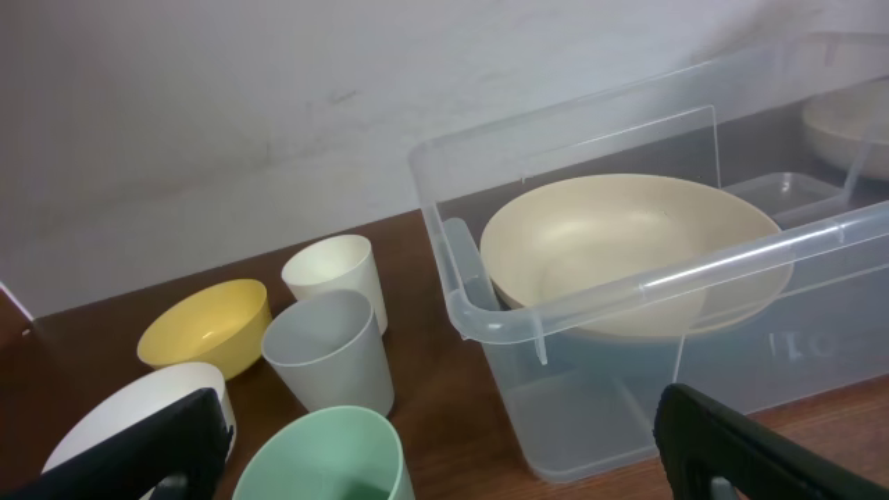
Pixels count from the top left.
(1) Suppose the teal cup was the goal and the gripper had been traveling to the right as the camera sees it. Has it overshot or stopped short?
Solution: overshot
(2) With respect to the teal cup, does a leftward slide of the gripper in the camera image move it toward it or away from it?
Solution: toward it
